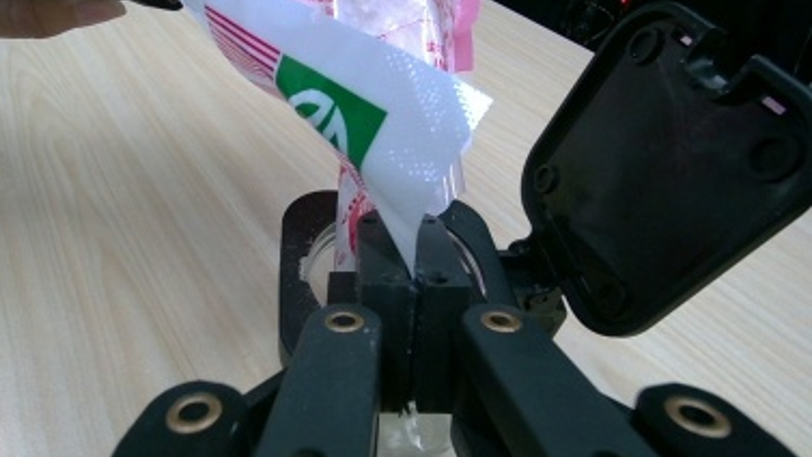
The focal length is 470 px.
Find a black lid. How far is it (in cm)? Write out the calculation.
Location: (655, 164)
Endpoints: (577, 314), (753, 56)
Apparent size = √((753 - 577)² + (314 - 56)²) = 312 px
Actual size ≈ 7.3 cm
Depth = focal length × actual size / apparent size = 470 × 7.3 / 312 = 11.0 cm
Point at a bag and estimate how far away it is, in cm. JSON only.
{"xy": [406, 164], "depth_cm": 8.2}
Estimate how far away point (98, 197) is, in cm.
26.6
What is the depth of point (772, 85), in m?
0.091
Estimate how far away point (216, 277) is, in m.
0.237
